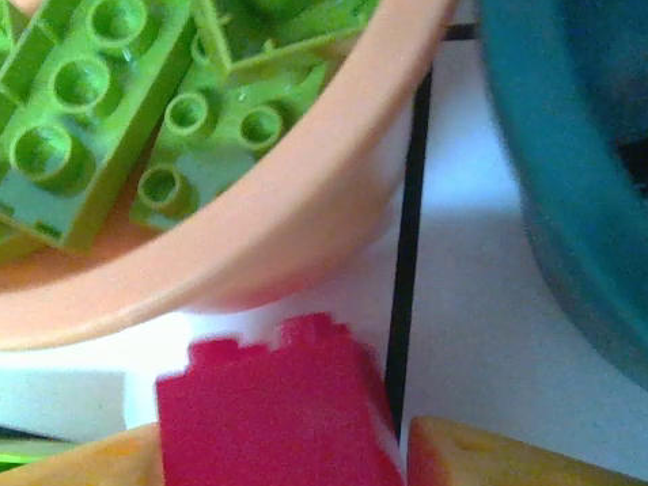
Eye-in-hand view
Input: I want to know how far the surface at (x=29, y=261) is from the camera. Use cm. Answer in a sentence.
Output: Looking through the camera, the surface at (x=29, y=261) is about 11.8 cm away.
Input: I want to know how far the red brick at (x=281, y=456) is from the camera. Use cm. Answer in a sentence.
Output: Looking through the camera, the red brick at (x=281, y=456) is about 7.5 cm away.
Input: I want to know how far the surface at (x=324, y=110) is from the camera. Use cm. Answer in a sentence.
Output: Looking through the camera, the surface at (x=324, y=110) is about 6.4 cm away.
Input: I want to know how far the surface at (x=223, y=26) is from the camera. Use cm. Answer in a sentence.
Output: Looking through the camera, the surface at (x=223, y=26) is about 9.7 cm away.
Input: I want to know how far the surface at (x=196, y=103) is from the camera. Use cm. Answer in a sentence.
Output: Looking through the camera, the surface at (x=196, y=103) is about 11.1 cm away.
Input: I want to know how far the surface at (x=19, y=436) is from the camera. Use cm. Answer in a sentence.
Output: Looking through the camera, the surface at (x=19, y=436) is about 11.7 cm away.
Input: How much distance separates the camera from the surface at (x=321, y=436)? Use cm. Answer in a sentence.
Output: The distance between the lens and the surface at (x=321, y=436) is 7.6 cm.
